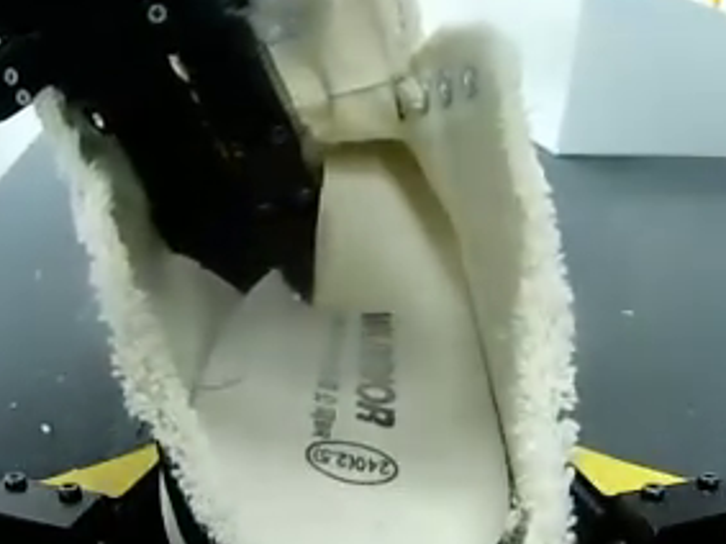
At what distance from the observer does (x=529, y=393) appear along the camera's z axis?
85 mm

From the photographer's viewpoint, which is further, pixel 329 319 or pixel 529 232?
pixel 329 319

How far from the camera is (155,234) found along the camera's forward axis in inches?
5.72

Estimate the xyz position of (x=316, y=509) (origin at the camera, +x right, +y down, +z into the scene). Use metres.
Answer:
(-0.008, 0.042, 0.089)

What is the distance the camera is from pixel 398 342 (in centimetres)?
13.7

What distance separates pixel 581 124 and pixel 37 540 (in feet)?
1.299

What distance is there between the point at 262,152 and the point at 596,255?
17.2 centimetres

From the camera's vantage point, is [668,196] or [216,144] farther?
[668,196]

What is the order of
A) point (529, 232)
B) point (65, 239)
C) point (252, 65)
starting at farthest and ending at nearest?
1. point (65, 239)
2. point (252, 65)
3. point (529, 232)

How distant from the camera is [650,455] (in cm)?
13.5

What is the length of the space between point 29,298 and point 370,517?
16.1 centimetres

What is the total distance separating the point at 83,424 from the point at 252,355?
0.054m

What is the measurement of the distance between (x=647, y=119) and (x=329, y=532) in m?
0.416

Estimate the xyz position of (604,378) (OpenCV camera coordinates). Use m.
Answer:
(0.080, 0.036, 0.165)

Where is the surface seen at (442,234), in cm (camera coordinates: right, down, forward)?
(2.3, -1.1, 15.9)

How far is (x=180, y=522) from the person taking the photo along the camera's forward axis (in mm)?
83

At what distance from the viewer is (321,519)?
0.087 metres

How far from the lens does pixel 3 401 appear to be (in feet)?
0.437

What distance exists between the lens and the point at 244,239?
6.02 inches

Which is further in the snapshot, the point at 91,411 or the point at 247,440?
the point at 91,411

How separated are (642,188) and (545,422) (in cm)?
30.9

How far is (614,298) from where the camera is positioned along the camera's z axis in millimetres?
208

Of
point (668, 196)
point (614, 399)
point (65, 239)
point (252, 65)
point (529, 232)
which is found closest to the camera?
point (529, 232)
